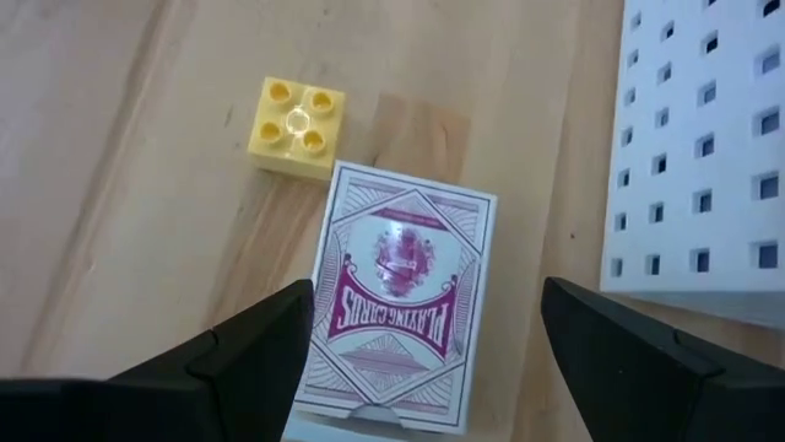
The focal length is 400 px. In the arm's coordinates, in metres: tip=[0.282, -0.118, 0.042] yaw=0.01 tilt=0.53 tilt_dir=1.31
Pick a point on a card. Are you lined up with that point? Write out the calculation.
Card: at (406, 289)
Spot straight below the gripper: (408, 293)
Error right in the image ≈ 0.000 m
Error up in the image ≈ 0.001 m
Image right, in the arm's axes = (cos(yaw), sin(yaw)) = (cos(0.01), sin(0.01)) = (1.000, 0.010)
Image up, in the arm's axes = (-sin(yaw), cos(yaw)) = (-0.010, 1.000)
Move = error right * image right + error up * image up = 0.000 * (1.000, 0.010) + 0.001 * (-0.010, 1.000) = (0.000, 0.001) m
Target = tip + move = (0.282, -0.118) + (0.000, 0.001) = (0.282, -0.117) m
Distance to move = sqrt(0.000^2 + 0.001^2) = 0.001 m
Lined up (within 0.02 m)? 0.001 < 0.02, so yes
